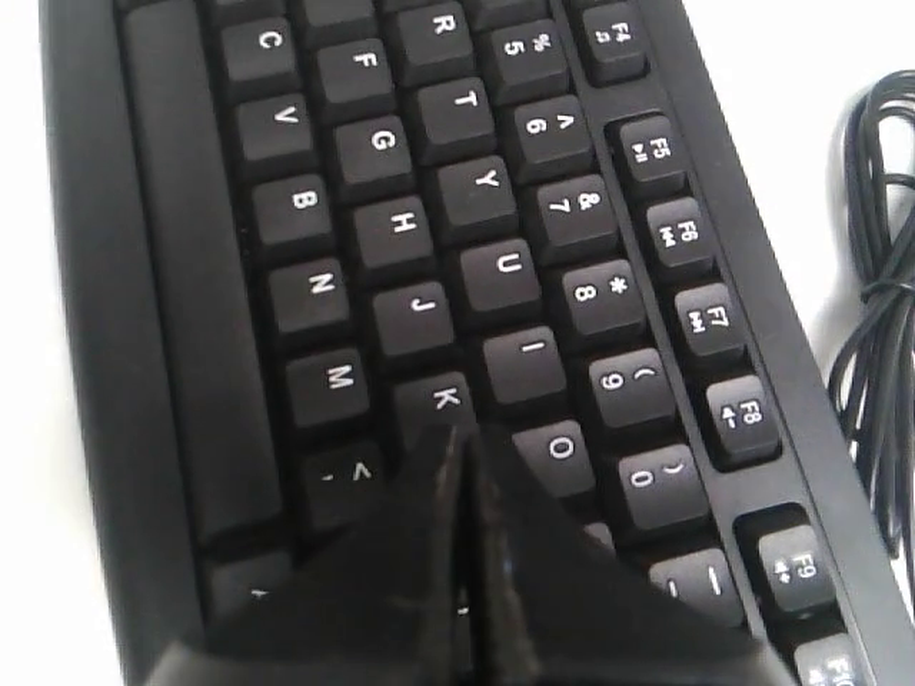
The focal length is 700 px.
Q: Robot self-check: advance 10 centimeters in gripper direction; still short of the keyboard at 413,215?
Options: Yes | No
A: No
